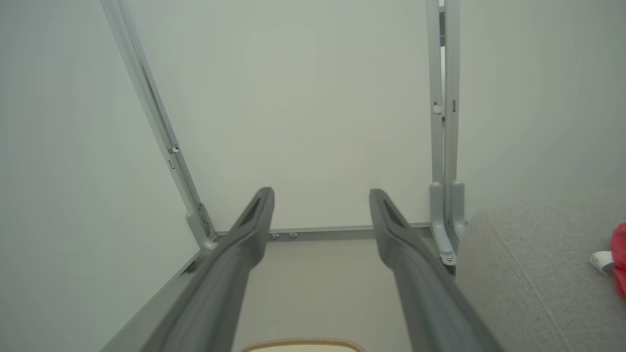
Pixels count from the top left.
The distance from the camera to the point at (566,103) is 62.3 centimetres.
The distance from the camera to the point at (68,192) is 56.8 centimetres.
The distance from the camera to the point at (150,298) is 74.8 centimetres.
